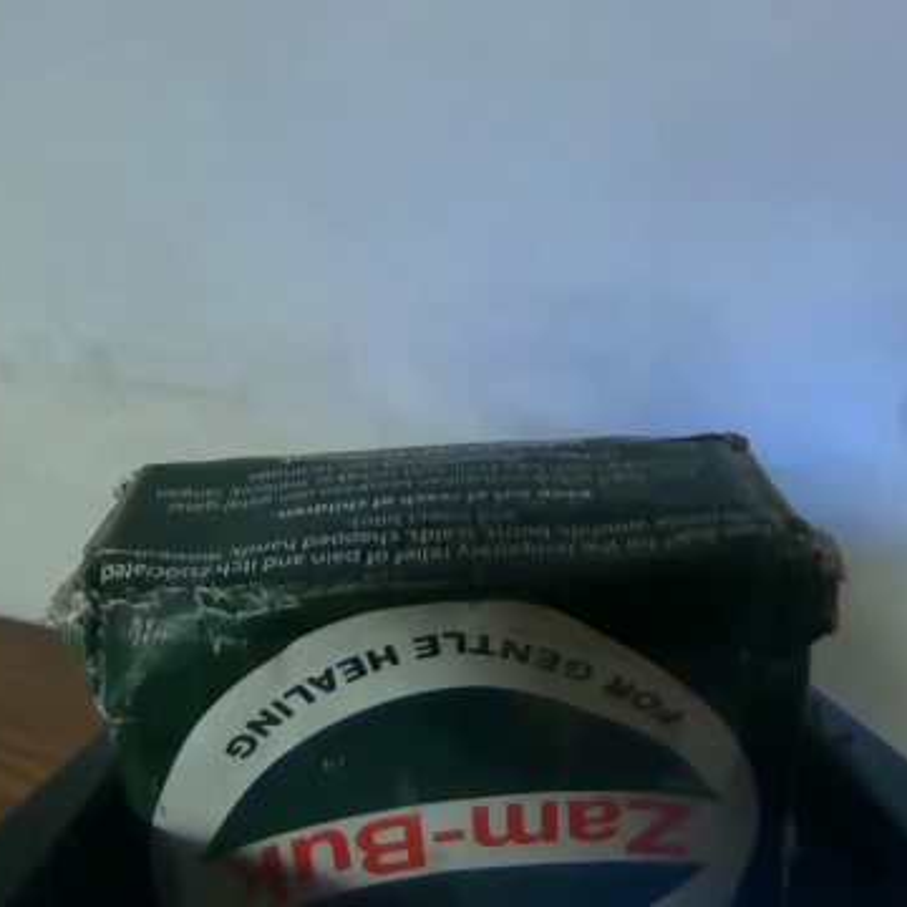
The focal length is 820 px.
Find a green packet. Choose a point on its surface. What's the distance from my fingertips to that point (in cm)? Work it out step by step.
Where the fingertips would meet: pixel (439, 750), depth ≈ 9.5 cm
Green packet: pixel (439, 651), depth ≈ 6.4 cm
Forward = object depth - fingertip depth = 6.4 - 9.5 = -3.1 cm
Right of the fingertips ≈ 0.0 cm
Down from the fingertips ≈ -1.9 cm
Straight-line distance = sqrt(forward^2 + right^2 + down^2) = sqrt((-3.1)^2 + 0.0^2 + (-1.9)^2) = 3.6 cm
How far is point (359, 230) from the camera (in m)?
0.19
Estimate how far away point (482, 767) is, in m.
0.07
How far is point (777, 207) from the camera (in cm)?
15.8
